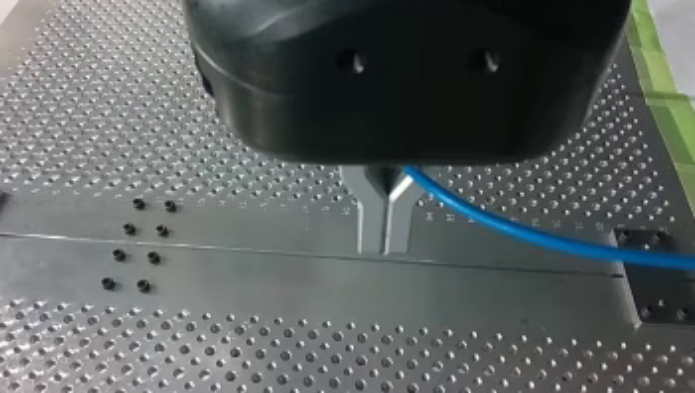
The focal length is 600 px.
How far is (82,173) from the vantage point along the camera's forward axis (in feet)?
1.959

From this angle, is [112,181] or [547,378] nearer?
[547,378]

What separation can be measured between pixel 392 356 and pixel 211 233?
20.1 cm

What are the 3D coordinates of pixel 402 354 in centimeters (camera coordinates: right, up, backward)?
(4.3, -12.6, -47.8)

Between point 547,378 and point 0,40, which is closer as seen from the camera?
point 547,378

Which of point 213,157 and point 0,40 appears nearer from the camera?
point 213,157

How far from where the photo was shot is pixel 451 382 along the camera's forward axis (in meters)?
0.465

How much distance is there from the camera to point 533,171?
24.39 inches

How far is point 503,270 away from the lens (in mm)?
535

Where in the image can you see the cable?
[549,239]

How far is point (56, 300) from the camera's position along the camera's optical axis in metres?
0.500

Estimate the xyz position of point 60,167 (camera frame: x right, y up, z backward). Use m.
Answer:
(-0.287, 0.029, -0.602)

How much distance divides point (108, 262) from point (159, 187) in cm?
9.5

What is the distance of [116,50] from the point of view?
733mm

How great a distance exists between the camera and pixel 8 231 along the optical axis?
54.6cm

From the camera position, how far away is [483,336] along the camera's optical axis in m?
0.491

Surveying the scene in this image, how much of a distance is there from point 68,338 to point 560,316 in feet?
1.318

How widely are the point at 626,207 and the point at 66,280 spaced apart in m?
0.520
